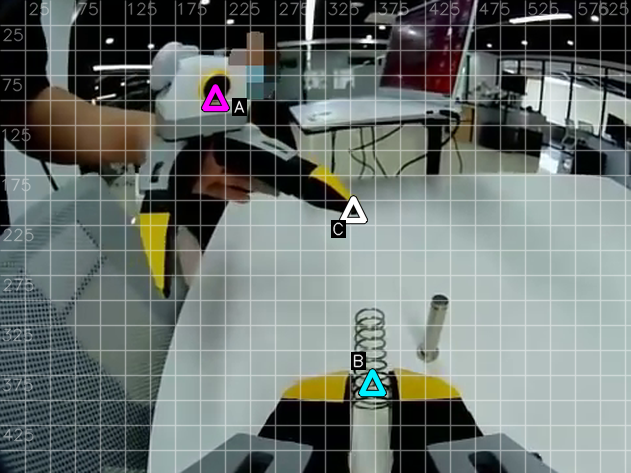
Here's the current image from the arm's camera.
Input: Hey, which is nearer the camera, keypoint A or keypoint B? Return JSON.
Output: {"result": "keypoint B"}
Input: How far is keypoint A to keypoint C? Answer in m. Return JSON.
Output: {"result_m": 0.145}
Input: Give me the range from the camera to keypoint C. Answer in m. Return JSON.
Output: {"result_m": 0.227}
